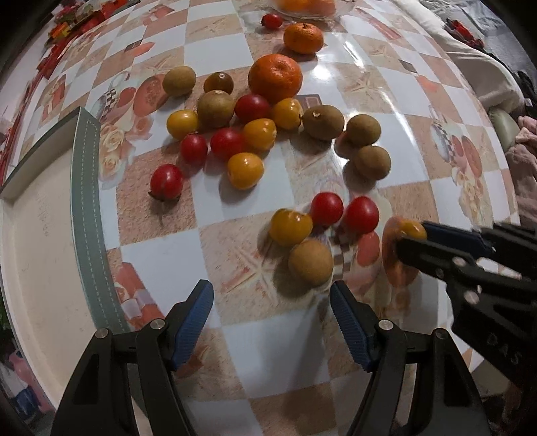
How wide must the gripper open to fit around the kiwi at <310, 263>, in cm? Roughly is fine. Probably around 3 cm.
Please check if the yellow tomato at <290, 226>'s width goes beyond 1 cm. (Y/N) Y
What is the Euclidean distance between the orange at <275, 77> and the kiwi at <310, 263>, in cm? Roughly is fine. ~12 cm
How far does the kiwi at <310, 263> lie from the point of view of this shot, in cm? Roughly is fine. I'd say 11 cm.
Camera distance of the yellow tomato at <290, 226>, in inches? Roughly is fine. The yellow tomato at <290, 226> sits about 4 in away.
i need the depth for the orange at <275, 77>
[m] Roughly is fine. That's 0.11 m.
